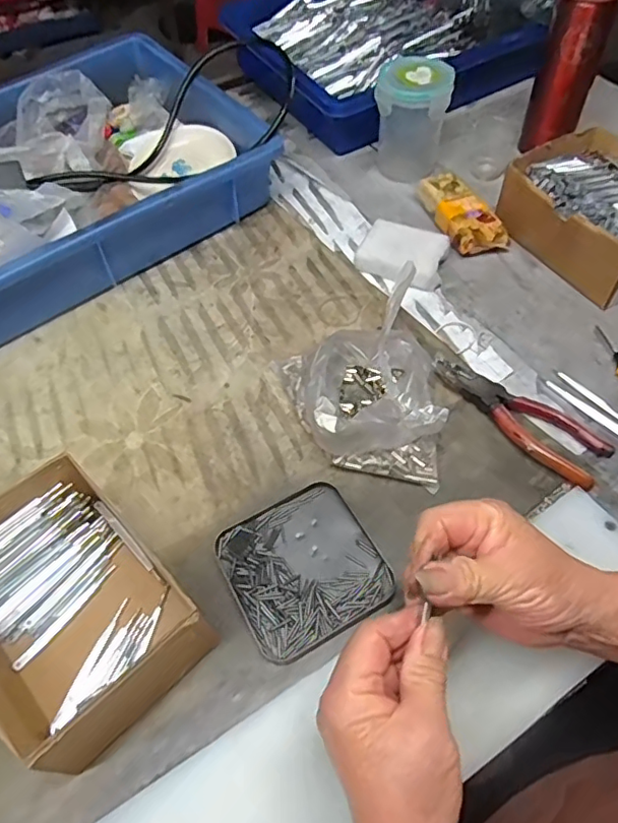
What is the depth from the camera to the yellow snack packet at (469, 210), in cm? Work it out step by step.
Edges: (431, 175), (491, 251)
True size across the view ≈ 10.1 cm
Apparent size = √((491 - 431)² + (251 - 175)²) = 97 px
Focal length ≈ 570 px
Depth = focal length × true size / apparent size = 570 × 10.1 / 97 = 59.4 cm
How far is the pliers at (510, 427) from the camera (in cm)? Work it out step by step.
Edges: (441, 359), (597, 456)
True size across the view ≈ 14.9 cm
Apparent size = √((597 - 441)² + (456 - 359)²) = 184 px
Depth = focal length × true size / apparent size = 570 × 14.9 / 184 = 46.2 cm
